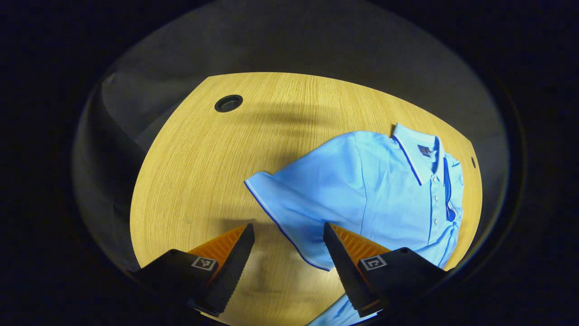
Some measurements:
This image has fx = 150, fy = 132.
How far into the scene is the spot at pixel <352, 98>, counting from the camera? Roughly 9.6 inches
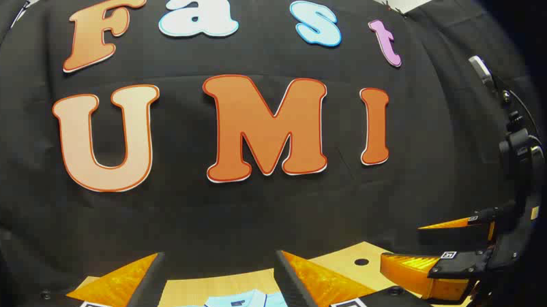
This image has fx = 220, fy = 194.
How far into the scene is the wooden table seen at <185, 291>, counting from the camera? Roughly 20.2 inches
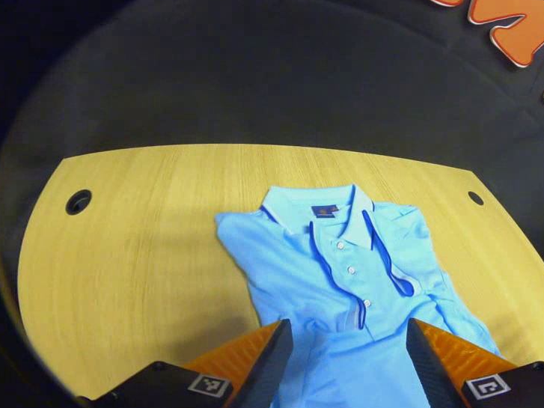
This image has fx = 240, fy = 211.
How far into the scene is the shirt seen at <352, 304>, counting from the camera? Roughly 8.8 inches
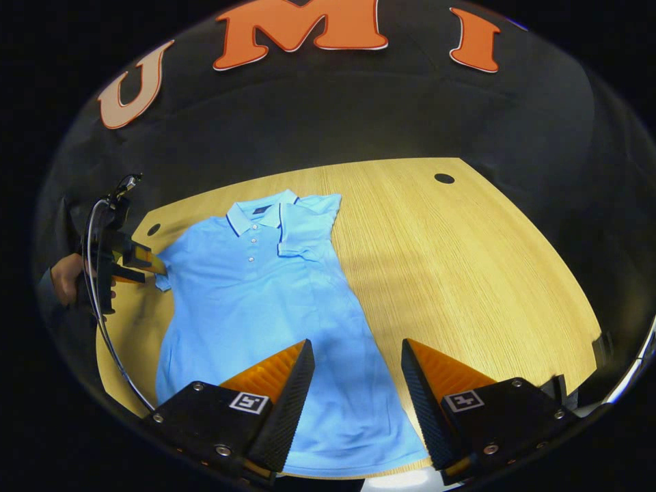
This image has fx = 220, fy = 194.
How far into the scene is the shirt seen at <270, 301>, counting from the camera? Roughly 11.3 inches
